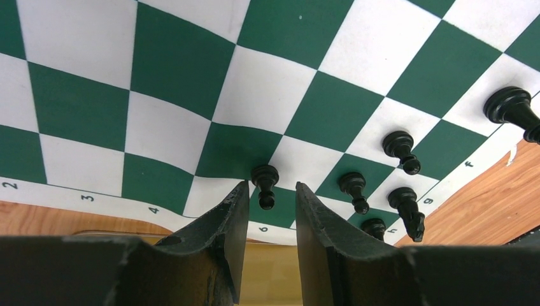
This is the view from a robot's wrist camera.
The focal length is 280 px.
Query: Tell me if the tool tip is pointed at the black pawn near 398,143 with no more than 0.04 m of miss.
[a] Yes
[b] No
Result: [b] No
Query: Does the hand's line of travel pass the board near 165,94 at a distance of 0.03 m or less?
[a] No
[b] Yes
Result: [a] No
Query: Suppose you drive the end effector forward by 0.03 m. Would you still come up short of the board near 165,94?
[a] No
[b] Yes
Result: [a] No
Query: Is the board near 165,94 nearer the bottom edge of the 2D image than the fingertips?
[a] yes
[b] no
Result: [b] no
